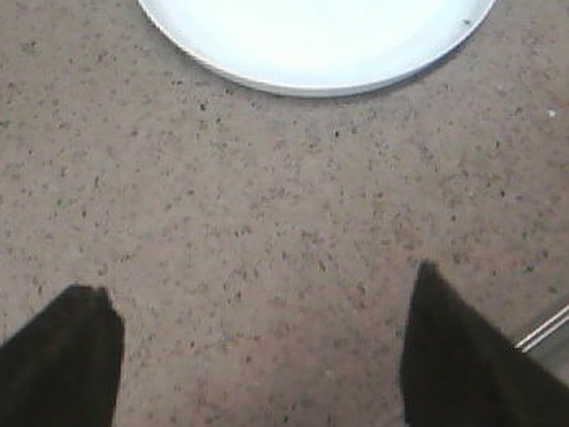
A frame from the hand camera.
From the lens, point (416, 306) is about 12.2 centimeters away.
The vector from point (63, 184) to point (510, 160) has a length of 19.1 centimeters.
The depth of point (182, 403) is 29.6 centimeters.
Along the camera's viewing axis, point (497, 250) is 32.3 centimeters out.
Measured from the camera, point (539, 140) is 34.5 centimeters away.
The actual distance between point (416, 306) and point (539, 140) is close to 24.6 centimeters.
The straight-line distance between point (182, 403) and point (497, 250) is 13.8 centimeters.
